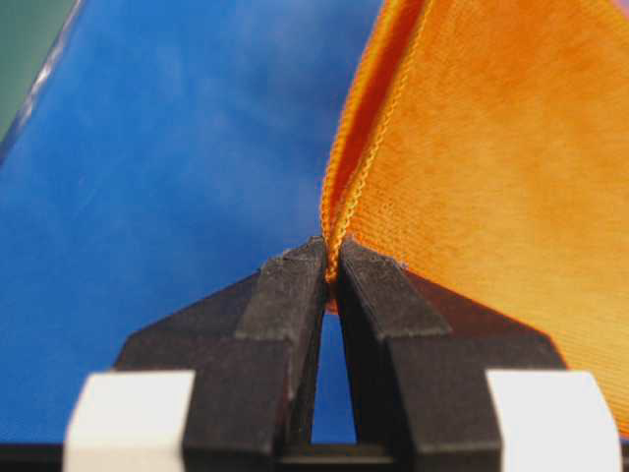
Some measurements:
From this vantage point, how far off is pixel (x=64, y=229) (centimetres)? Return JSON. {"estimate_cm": 27.7}
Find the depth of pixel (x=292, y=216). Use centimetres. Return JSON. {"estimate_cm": 26.8}
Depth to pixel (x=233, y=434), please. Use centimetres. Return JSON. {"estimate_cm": 7.3}
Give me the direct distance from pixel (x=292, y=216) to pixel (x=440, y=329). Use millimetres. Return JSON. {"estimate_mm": 175}
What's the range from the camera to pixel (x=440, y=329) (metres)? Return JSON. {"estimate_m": 0.096}
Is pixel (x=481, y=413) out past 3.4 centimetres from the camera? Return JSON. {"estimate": true}
